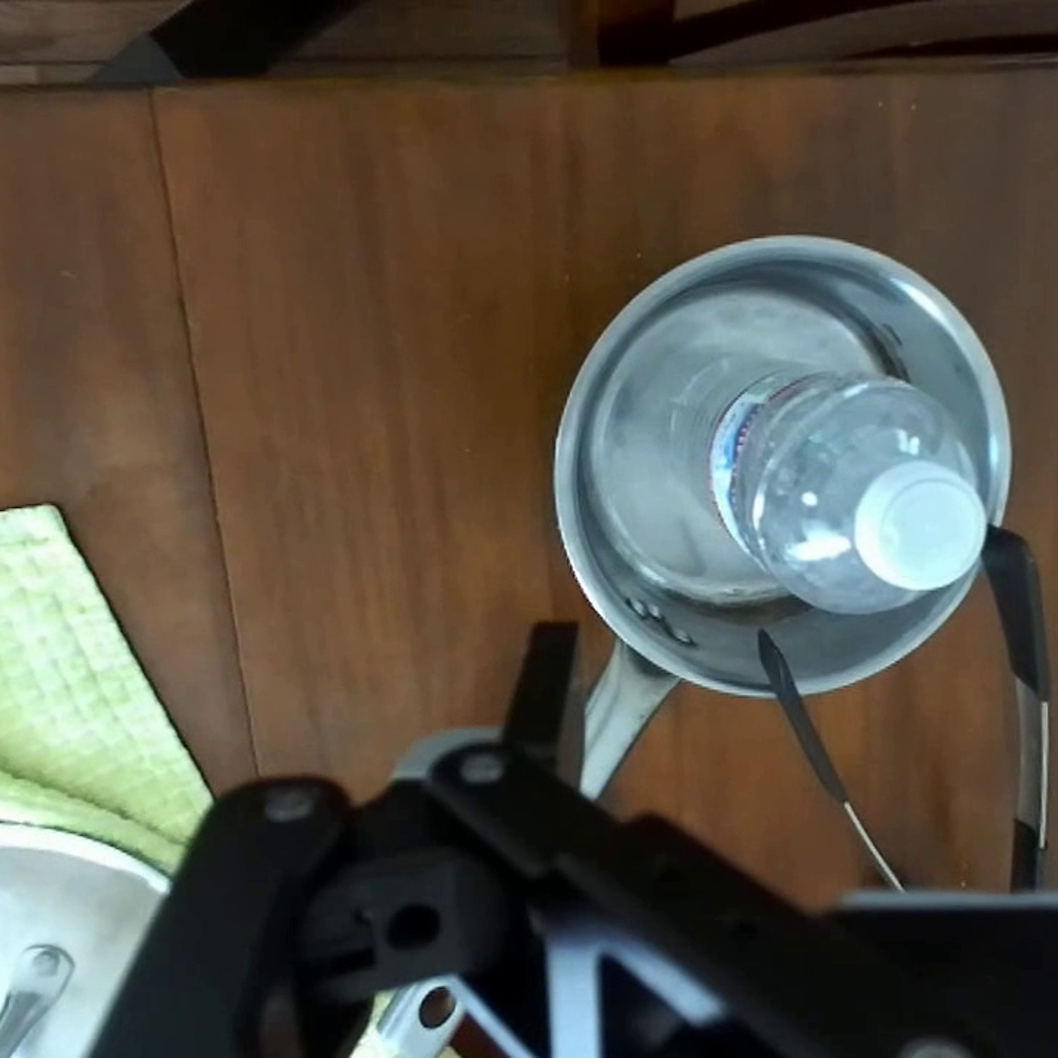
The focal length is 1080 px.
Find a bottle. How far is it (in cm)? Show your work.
Pixel: (826, 453)
Endpoints: (814, 605), (839, 373)
Size in pixels = √((839 − 814)² + (605 − 373)²) = 233 px
True size ≈ 6.1 cm
Distance from the camera = focal length × true size ÷ size in pixels = 1080 × 6.1 ÷ 233 = 28.3 cm
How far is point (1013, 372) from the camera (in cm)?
45.7
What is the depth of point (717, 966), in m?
0.080
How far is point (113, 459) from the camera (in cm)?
40.8
